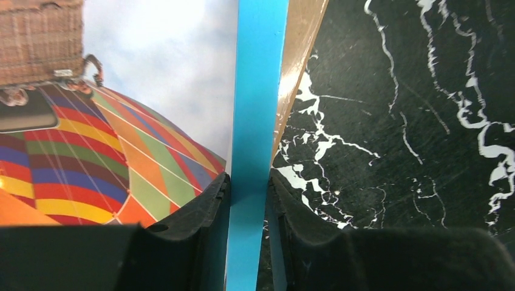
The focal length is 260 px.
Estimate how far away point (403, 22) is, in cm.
16.0
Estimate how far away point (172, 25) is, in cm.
14.8
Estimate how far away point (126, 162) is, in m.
0.184
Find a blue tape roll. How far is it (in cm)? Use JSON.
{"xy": [263, 13], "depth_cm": 10.4}
